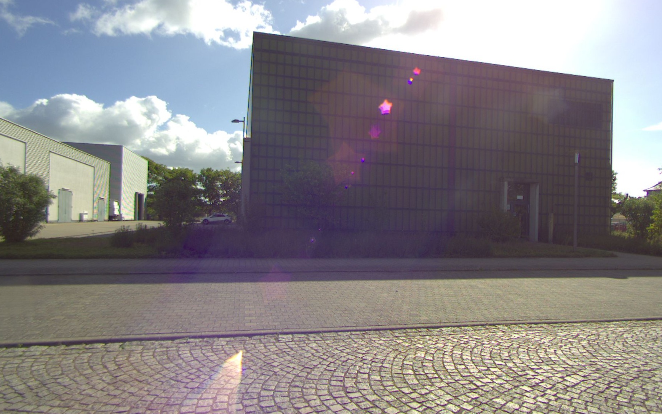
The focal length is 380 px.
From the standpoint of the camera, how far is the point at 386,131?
68.5 feet

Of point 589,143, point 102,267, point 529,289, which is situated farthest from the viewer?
point 589,143

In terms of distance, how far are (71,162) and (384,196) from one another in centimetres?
4180

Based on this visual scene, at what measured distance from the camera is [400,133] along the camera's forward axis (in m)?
21.1

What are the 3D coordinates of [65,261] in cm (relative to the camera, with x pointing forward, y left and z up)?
(891, 636, -126)

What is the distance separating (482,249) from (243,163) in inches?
505

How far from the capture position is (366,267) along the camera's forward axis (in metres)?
9.56

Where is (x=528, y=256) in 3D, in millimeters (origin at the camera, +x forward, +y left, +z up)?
(12514, -6575, -1587)

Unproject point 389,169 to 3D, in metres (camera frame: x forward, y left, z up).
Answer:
(20.90, -3.27, 1.97)

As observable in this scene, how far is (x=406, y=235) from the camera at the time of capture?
44.6 feet

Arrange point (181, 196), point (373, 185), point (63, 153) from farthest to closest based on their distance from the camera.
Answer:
point (63, 153)
point (373, 185)
point (181, 196)

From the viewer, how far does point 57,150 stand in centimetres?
4119

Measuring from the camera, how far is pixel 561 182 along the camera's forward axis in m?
23.7

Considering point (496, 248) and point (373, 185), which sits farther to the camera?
point (373, 185)

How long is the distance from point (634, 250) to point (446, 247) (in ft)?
28.3

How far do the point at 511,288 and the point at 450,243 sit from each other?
6504 mm

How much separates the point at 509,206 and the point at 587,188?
5862 millimetres

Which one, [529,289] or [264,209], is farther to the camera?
[264,209]

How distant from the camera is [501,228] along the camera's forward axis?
18388 millimetres

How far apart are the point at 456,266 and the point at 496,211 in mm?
10412

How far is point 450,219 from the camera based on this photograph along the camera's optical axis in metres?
21.8

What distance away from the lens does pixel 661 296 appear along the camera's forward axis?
723cm

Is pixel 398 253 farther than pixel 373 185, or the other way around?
pixel 373 185
